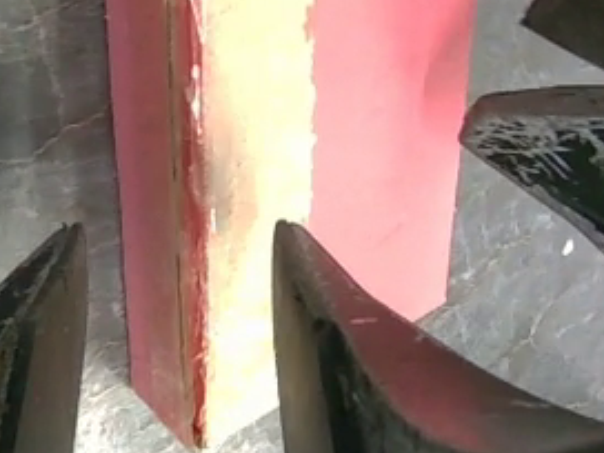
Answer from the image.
- camera to point (447, 425) distance pls
- 0.071 m
- Depth comparison between point (83, 87) and point (345, 429): which is farther?
- point (83, 87)
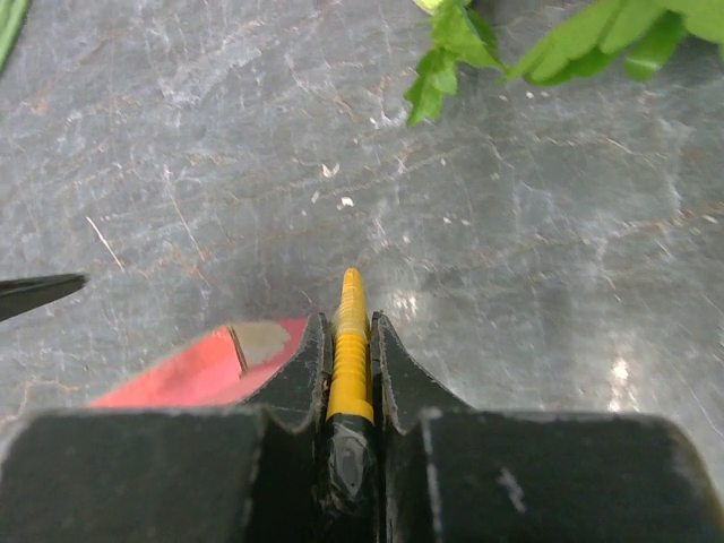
- camera to point (548, 172) distance pls
- 0.225 m
- Depth comparison between point (706, 26) and point (514, 363): which is farther?
- point (514, 363)
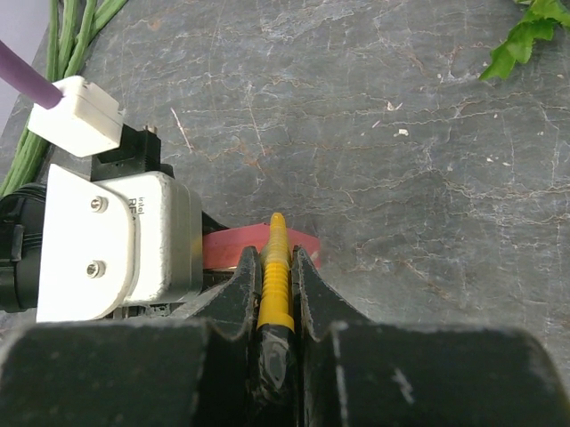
- camera to point (444, 316) distance pls
- 0.233 m
- Depth comparison between point (248, 252) and point (476, 298): which is farther?
- point (476, 298)
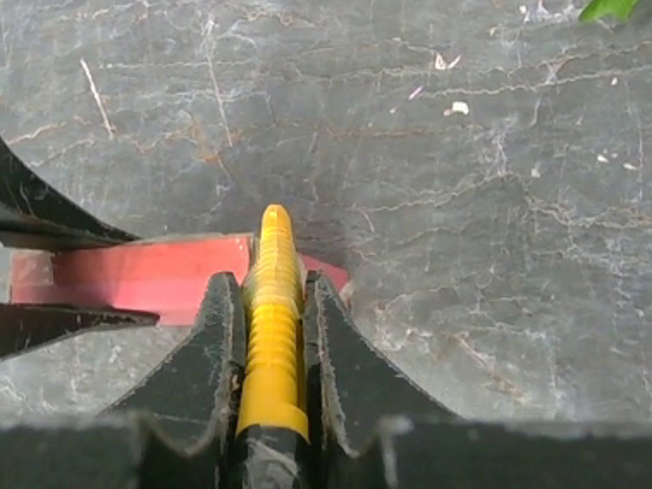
- camera to point (234, 47) distance pls
- 0.367 m
- Depth comparison between point (350, 427) and point (274, 226): which is farther?
- point (274, 226)
